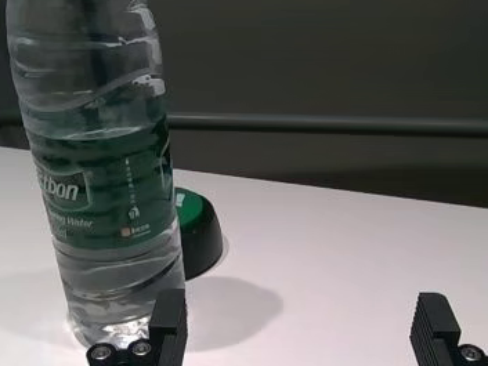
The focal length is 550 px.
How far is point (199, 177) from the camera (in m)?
0.48
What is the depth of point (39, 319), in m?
0.31
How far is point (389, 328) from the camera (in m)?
0.30
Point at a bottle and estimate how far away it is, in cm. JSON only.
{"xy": [82, 32], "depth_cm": 20.9}
